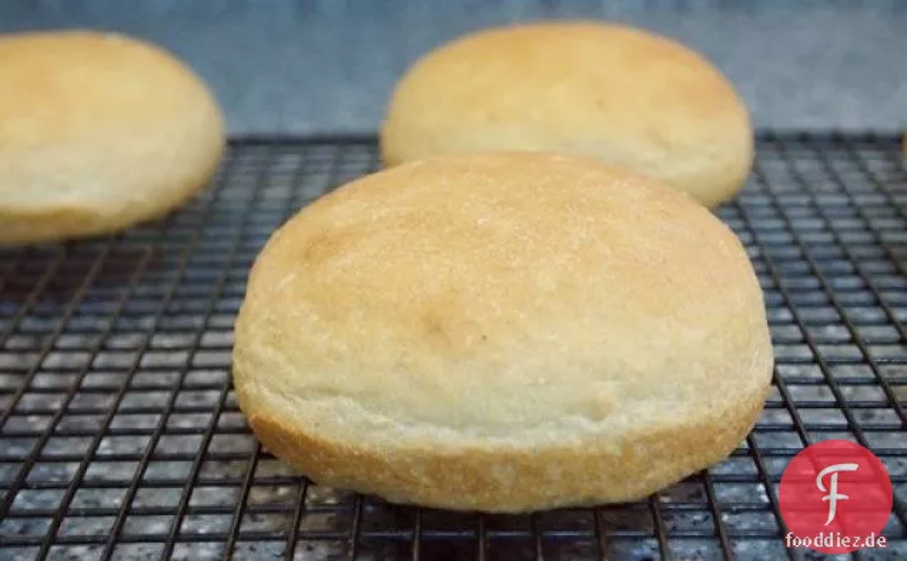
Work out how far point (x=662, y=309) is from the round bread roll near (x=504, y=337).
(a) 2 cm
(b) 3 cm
b

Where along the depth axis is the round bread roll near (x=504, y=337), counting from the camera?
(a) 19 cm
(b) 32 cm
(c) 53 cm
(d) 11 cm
b

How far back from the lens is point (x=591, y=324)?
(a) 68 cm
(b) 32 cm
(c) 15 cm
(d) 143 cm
b

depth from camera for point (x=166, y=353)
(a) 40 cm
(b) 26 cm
a

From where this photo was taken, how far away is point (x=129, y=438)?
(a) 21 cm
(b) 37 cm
b

